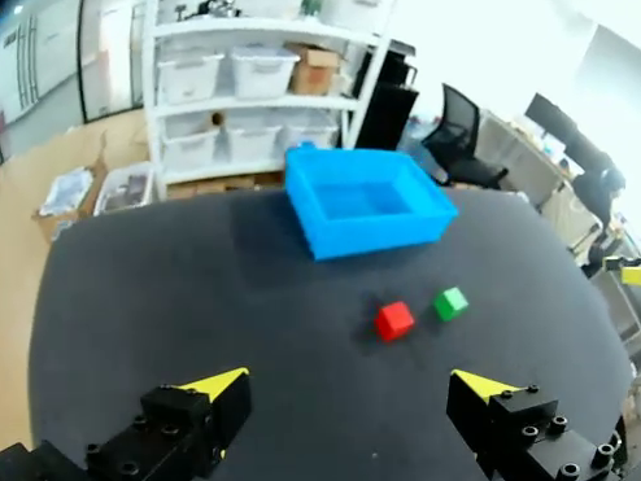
Q1. Could you tell me whether the red cube located at (393, 322) would fit into a gap 9 cm wide? Yes or no?
A1. yes

Q2. The green cube located at (450, 302) and the red cube located at (393, 322): distance in cm?
A2. 9.4

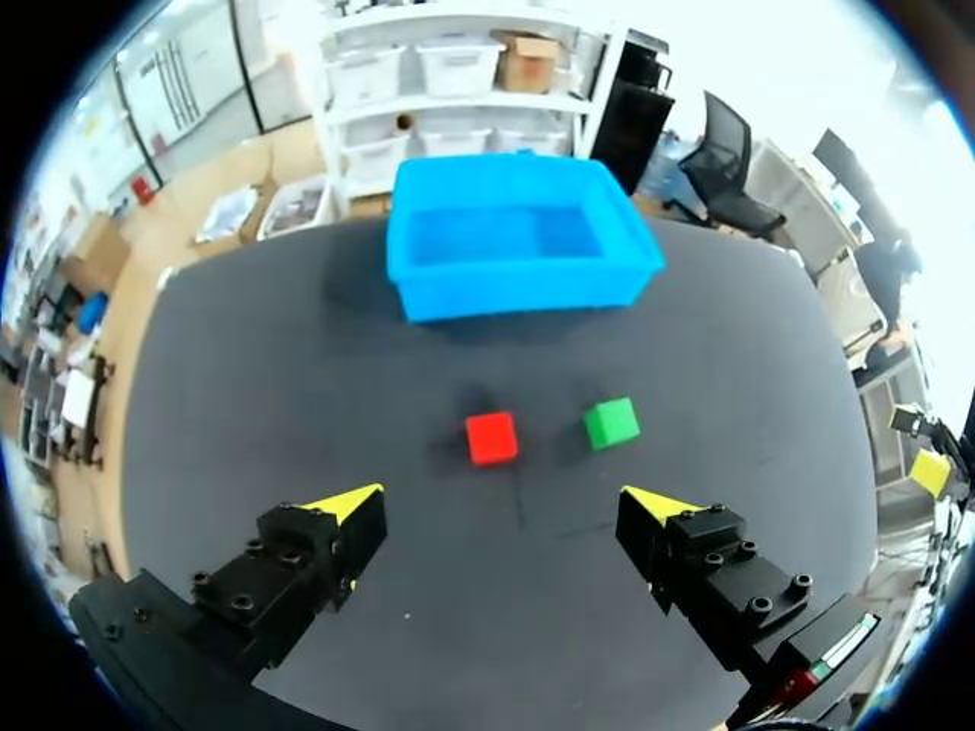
Q3. The blue plastic box located at (492, 235) and the red cube located at (492, 440): distance in cm?
A3. 22.2

